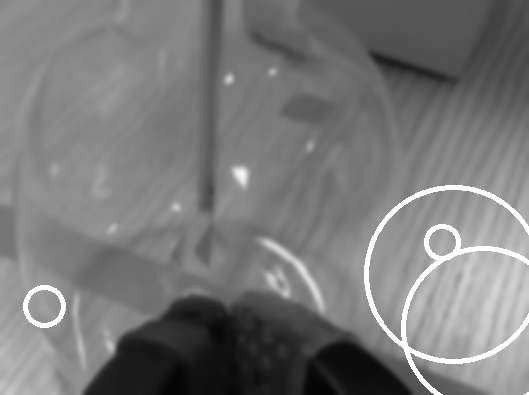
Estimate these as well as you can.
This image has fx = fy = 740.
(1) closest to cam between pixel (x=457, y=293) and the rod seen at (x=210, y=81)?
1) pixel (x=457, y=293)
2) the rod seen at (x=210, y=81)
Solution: 2) the rod seen at (x=210, y=81)
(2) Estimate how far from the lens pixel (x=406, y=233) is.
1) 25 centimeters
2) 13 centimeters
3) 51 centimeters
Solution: 1) 25 centimeters
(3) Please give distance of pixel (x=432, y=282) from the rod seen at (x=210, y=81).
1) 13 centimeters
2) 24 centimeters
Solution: 1) 13 centimeters
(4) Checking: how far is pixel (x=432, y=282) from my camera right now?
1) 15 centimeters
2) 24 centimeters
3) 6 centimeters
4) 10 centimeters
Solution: 2) 24 centimeters
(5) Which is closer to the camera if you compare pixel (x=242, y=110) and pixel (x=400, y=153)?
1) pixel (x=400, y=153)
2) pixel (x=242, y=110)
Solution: 2) pixel (x=242, y=110)
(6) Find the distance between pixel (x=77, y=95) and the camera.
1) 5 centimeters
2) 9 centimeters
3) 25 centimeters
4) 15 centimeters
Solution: 4) 15 centimeters
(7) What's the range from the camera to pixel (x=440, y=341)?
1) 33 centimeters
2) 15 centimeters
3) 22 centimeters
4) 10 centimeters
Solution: 3) 22 centimeters
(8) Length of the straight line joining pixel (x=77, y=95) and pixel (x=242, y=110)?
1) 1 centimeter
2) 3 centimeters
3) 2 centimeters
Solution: 2) 3 centimeters
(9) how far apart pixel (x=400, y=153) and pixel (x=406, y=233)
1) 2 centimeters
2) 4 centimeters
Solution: 2) 4 centimeters
